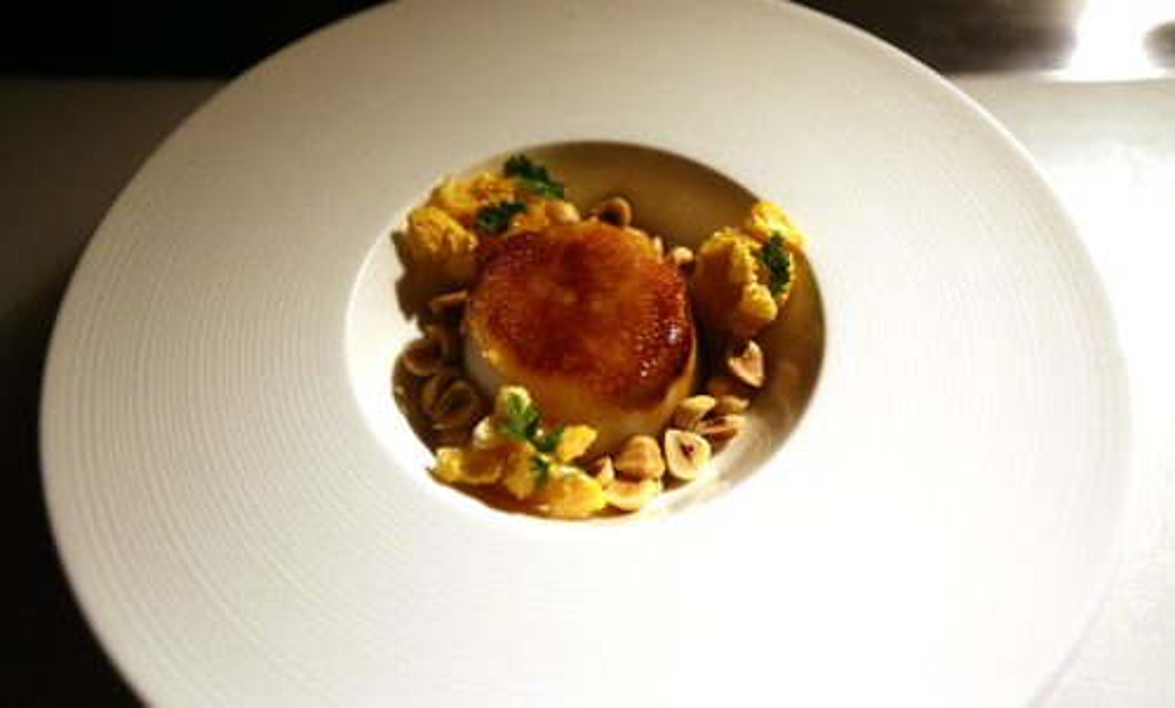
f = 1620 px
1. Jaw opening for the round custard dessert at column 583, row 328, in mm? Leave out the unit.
61
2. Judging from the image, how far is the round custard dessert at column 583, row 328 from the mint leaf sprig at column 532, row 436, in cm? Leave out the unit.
3.8
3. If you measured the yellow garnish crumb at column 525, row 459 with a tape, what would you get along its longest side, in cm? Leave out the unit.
3.9
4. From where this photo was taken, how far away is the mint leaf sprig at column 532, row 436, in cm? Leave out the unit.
37.6
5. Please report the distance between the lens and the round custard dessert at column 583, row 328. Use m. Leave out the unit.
0.402
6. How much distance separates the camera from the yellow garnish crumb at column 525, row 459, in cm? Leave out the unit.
37.3
